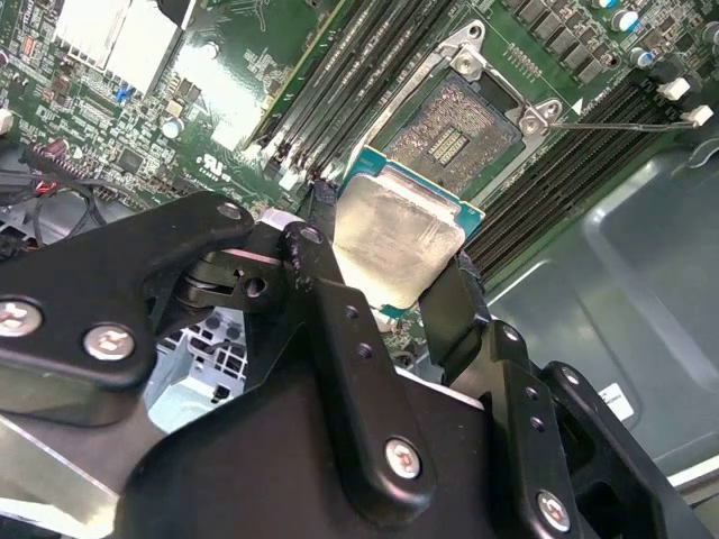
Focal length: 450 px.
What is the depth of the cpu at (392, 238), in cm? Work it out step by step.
Physical size ≈ 4.2 cm
Edge pixels: (336, 205), (444, 268)
Apparent size = √((444 − 336)² + (268 − 205)²) = 125 px
Distance from the camera = focal length × physical size / apparent size = 450 × 4.2 / 125 = 15.1 cm
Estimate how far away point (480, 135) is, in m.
0.23
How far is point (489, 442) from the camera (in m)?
0.08
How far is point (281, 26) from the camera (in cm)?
20.4
